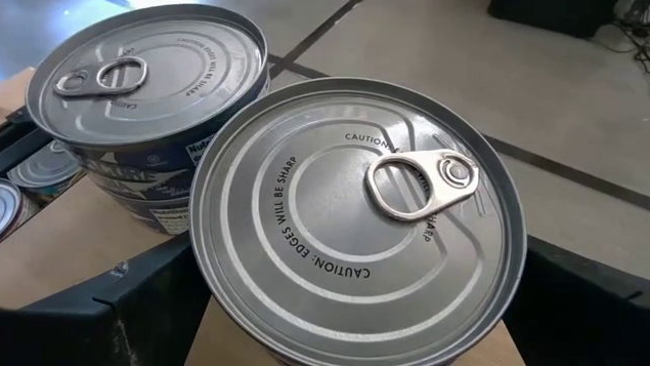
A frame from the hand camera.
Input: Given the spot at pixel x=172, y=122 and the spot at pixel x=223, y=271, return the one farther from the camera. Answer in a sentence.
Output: Between the spot at pixel x=172, y=122 and the spot at pixel x=223, y=271, the greater distance from the camera belongs to the spot at pixel x=172, y=122.
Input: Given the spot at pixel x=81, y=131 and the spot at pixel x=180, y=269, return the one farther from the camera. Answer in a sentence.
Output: Between the spot at pixel x=81, y=131 and the spot at pixel x=180, y=269, the greater distance from the camera belongs to the spot at pixel x=81, y=131.
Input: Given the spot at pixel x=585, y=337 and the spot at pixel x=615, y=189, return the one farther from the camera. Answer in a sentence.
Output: Between the spot at pixel x=585, y=337 and the spot at pixel x=615, y=189, the greater distance from the camera belongs to the spot at pixel x=615, y=189.
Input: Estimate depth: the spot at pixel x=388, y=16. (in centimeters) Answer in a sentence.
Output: Looking through the camera, the spot at pixel x=388, y=16 is about 213.2 centimeters away.
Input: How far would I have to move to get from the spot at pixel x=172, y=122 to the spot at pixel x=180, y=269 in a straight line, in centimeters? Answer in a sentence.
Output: The distance separating the spot at pixel x=172, y=122 and the spot at pixel x=180, y=269 is roughly 4.8 centimeters.
